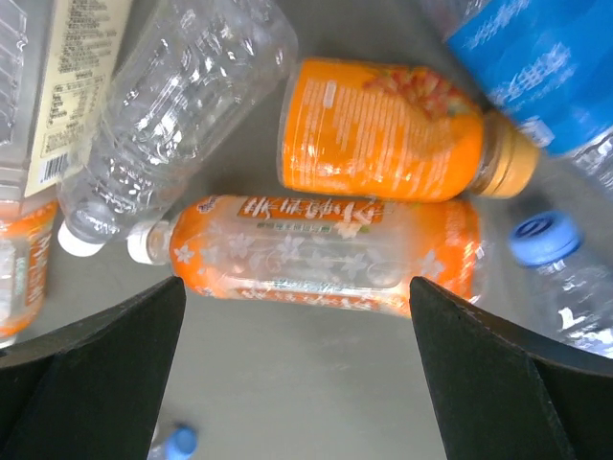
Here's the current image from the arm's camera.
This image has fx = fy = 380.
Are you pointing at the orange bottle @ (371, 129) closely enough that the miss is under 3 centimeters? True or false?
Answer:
False.
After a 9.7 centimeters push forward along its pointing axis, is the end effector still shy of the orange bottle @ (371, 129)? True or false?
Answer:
False.
